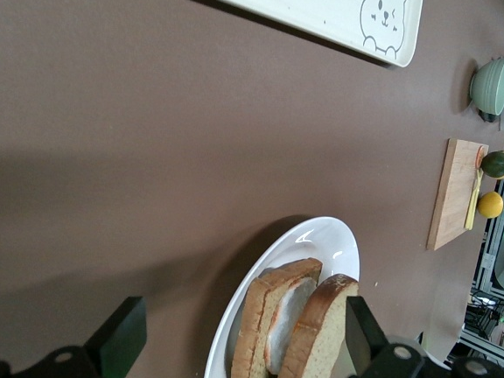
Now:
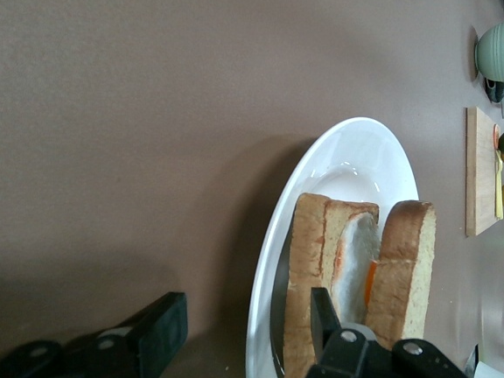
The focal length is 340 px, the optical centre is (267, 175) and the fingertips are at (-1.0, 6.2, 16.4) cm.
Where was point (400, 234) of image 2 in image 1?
[313, 312]
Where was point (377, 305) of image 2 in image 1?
[291, 352]
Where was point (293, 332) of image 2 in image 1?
[238, 360]
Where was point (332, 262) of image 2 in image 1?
[269, 320]
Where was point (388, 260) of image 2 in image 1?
[304, 325]
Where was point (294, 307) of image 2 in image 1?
[240, 346]
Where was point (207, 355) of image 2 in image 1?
[184, 367]
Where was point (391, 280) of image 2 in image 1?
[302, 340]
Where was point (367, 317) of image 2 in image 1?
[285, 357]
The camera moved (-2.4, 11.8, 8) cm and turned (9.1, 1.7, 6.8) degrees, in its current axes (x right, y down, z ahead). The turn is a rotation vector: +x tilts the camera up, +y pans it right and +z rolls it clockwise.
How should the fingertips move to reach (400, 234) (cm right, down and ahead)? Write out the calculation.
Match in image 1: (313, 312)
Lens distortion: small
With the camera's turn undone = (313, 312) rotated by (-9.1, -1.7, -6.8) degrees = (327, 372)
Disparity in y = 372 - 234 = 138 px
Pixels from centre = 372 - 175 = 197 px
Depth = (focal length * move down - pixels from centre * move ahead) / disparity = (340 * 11.8 - 197 * 8) / 138 = (4012 - 1576) / 138 = 2436 / 138 = 17.7 cm
Right of the camera = (x - centre x) * depth / focal length = (400 - 267) * 17.7 / 340 = 6.9 cm
Down from the camera = (y - centre y) * depth / focal length = (234 - 175) * 17.7 / 340 = 3.1 cm
From the fingertips = (right, down, depth) - fingertips = (6.9, 3.1, 17.7) - (-1.0, 6.2, 16.4) = (7.9, -3.1, 1.3) cm
Between the fingers? no
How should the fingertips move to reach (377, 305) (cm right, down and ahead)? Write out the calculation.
Match in image 1: (291, 352)
Lens distortion: small
With the camera's turn undone = (291, 352) rotated by (-9.1, -1.7, -6.8) degrees = (309, 423)
Disparity in y = 423 - 305 = 118 px
Pixels from centre = 423 - 175 = 248 px
Depth = (focal length * move down - pixels from centre * move ahead) / disparity = (340 * 11.8 - 248 * 8) / 118 = (4012 - 1984) / 118 = 2028 / 118 = 17.2 cm
Right of the camera = (x - centre x) * depth / focal length = (377 - 267) * 17.2 / 340 = 5.6 cm
Down from the camera = (y - centre y) * depth / focal length = (305 - 175) * 17.2 / 340 = 6.6 cm
From the fingertips = (right, down, depth) - fingertips = (5.6, 6.6, 17.2) - (-1.0, 6.2, 16.4) = (6.6, 0.4, 0.8) cm
Between the fingers? no
